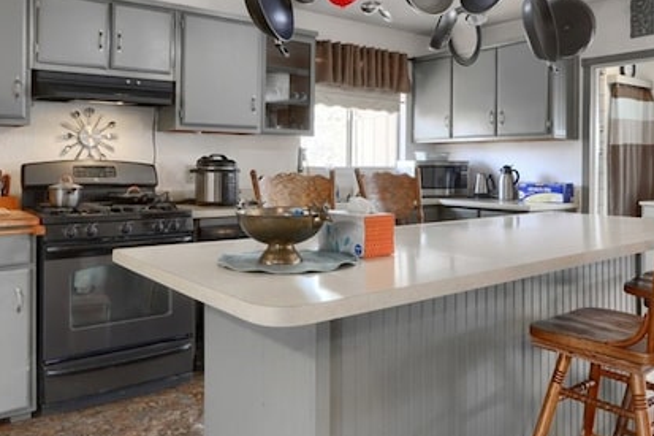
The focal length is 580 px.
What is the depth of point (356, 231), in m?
1.660
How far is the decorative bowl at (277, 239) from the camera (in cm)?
146.3
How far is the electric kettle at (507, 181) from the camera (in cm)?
463.7
